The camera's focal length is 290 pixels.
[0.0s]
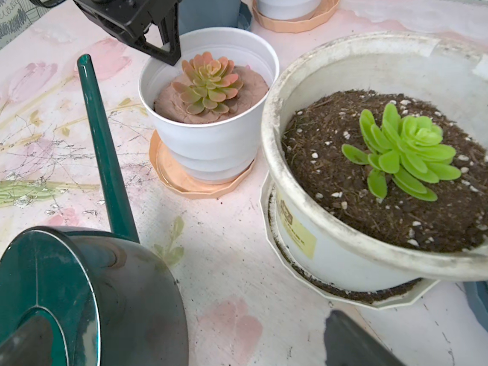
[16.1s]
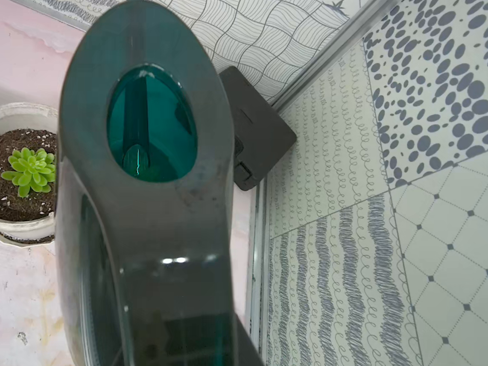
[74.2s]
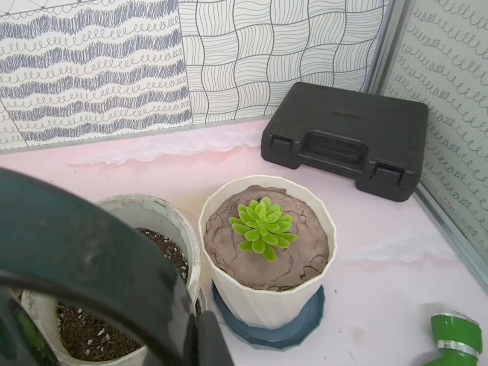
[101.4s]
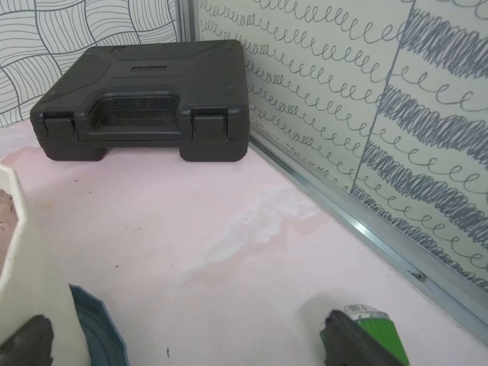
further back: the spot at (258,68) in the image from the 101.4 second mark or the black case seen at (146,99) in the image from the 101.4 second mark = spot at (258,68) in the image from the 101.4 second mark
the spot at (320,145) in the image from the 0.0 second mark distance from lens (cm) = 23
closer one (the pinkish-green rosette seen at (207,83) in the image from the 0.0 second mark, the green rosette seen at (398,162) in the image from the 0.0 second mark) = green rosette
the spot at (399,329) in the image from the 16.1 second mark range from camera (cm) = 41
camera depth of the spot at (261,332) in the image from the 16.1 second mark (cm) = 62
